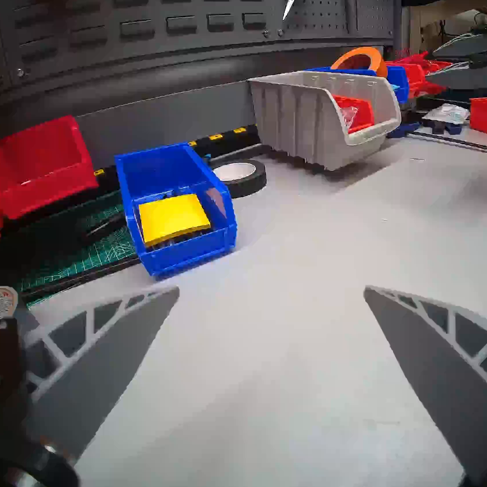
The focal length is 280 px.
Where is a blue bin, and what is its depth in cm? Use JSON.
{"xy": [151, 174], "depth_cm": 40.4}
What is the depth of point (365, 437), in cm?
14.7
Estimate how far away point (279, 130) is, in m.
0.49
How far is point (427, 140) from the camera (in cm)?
60.2
